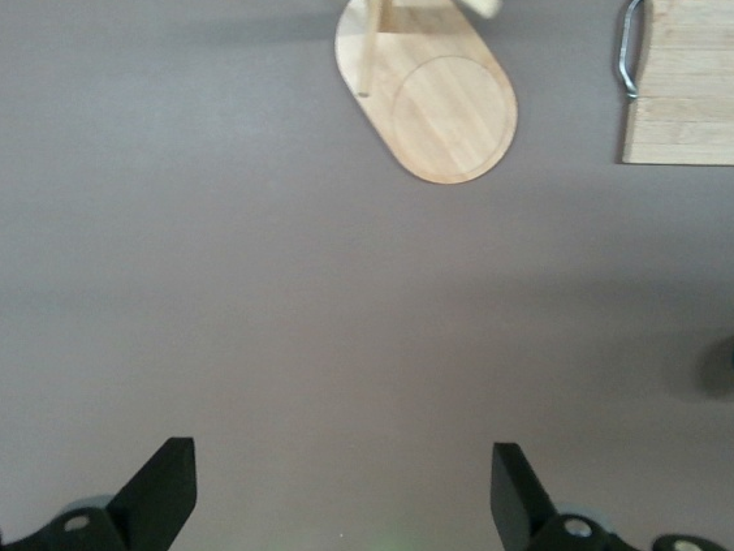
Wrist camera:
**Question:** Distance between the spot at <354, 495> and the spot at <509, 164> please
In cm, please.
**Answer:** Just about 45.4 cm.

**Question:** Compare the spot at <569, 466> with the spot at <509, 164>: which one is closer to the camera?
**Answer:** I'd say the spot at <509, 164>.

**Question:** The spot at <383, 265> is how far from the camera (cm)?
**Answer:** That's 57.6 cm.

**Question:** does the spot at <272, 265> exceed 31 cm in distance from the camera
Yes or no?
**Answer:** Yes

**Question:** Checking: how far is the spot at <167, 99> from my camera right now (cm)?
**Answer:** Around 54.4 cm.

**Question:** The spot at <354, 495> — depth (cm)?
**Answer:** I'd say 65.4 cm.

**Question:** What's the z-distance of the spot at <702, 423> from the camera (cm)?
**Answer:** Somewhere near 60.3 cm.

